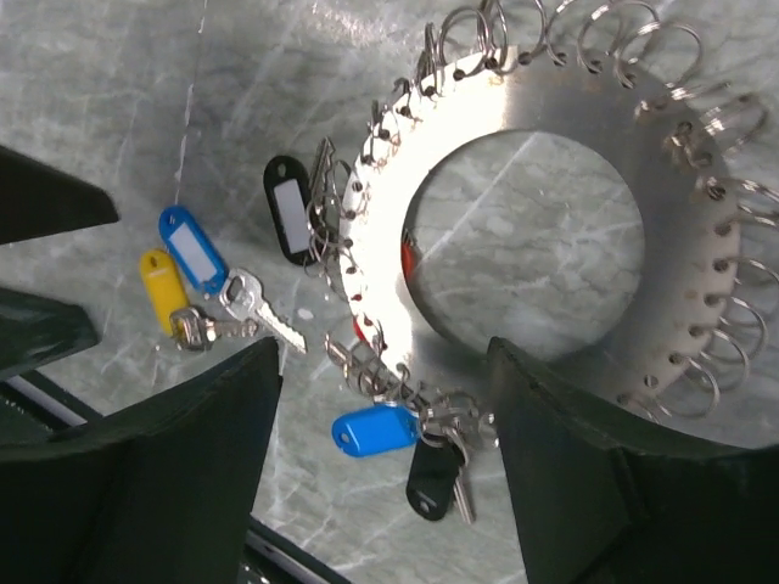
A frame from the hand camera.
Consider two statements: the black-tagged key at pixel (429, 478) is to the right of the yellow-tagged key at pixel (160, 291), and the black-tagged key at pixel (429, 478) is to the left of the yellow-tagged key at pixel (160, 291). Which statement fails, the second claim or the first claim?
=> The second claim
Which side of the black-tagged key at pixel (429, 478), right or left in the camera view, faces away from the yellow-tagged key at pixel (160, 291)?
=> Right
